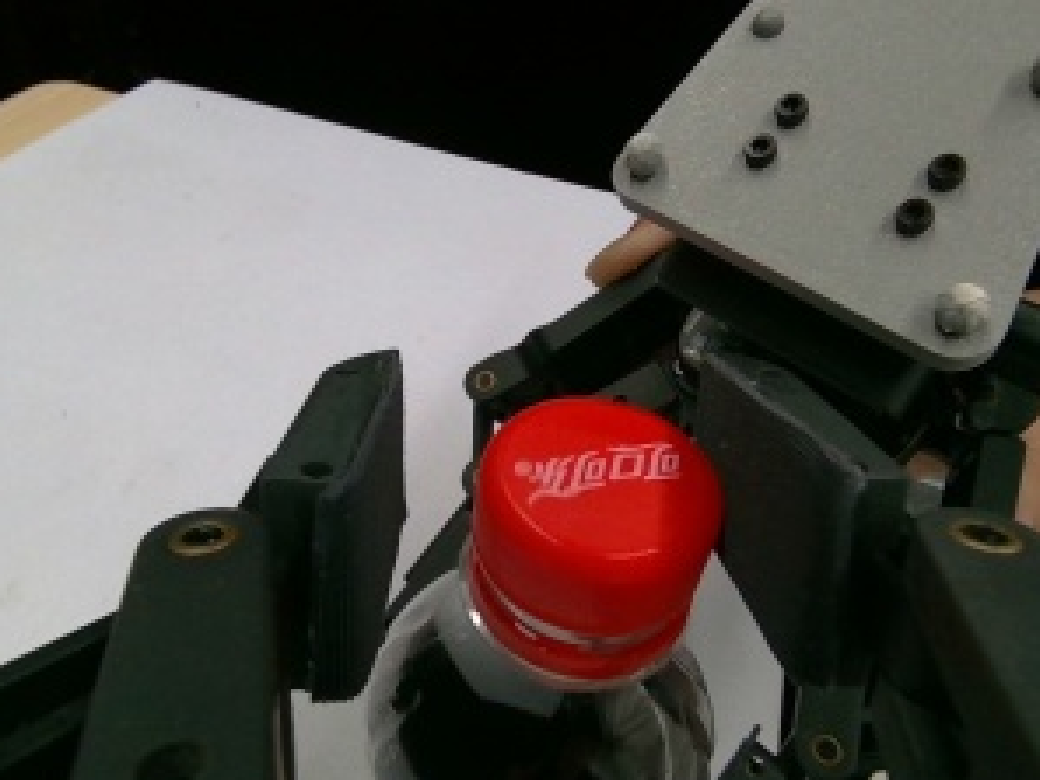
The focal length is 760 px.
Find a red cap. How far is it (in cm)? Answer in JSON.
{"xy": [597, 526], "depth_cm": 8.3}
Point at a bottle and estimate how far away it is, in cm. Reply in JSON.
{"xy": [541, 711], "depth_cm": 9.3}
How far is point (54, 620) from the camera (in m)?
0.267
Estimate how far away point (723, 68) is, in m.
0.123
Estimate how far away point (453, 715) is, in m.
0.108
